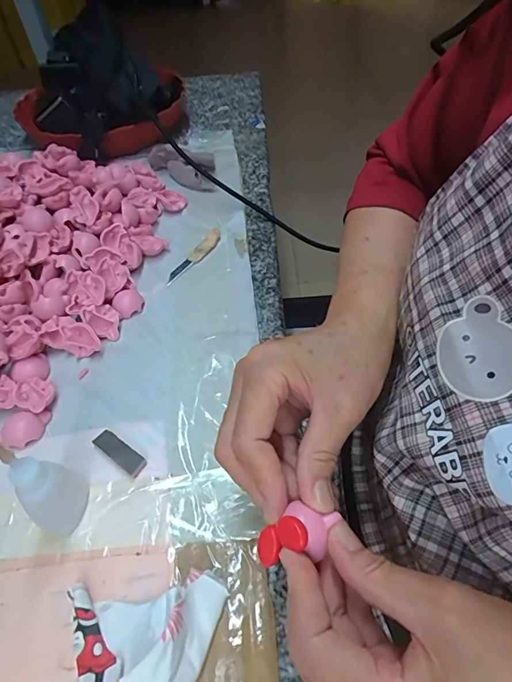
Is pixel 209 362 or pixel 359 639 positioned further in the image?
pixel 209 362

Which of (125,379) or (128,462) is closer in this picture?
(128,462)

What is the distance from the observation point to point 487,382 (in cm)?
19.0

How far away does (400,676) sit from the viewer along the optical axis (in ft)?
0.47

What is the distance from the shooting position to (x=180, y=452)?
0.988 ft

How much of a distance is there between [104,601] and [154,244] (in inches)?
12.36

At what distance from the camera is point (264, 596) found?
24.1 cm

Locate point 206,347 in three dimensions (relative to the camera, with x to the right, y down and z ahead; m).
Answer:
(-0.042, 0.006, 0.361)

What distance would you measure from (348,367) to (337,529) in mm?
79

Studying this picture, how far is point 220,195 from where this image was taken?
0.52 metres

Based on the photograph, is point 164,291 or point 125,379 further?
point 164,291

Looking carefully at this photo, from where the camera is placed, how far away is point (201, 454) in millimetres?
300

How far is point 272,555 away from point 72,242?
0.35 metres

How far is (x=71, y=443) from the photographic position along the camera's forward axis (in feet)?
1.02

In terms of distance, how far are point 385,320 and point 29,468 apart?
0.716 ft

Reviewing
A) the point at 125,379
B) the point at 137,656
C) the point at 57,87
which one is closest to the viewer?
the point at 137,656

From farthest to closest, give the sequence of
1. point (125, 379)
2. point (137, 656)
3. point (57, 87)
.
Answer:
point (57, 87) > point (125, 379) > point (137, 656)

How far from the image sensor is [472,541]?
0.647ft

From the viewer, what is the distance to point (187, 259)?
0.44m

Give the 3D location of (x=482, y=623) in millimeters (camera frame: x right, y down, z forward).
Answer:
(83, 104, 157)

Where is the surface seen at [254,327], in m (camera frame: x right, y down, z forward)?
(-0.001, -0.012, 0.377)

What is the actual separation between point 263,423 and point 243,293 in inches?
8.37

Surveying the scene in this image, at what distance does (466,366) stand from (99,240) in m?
0.37
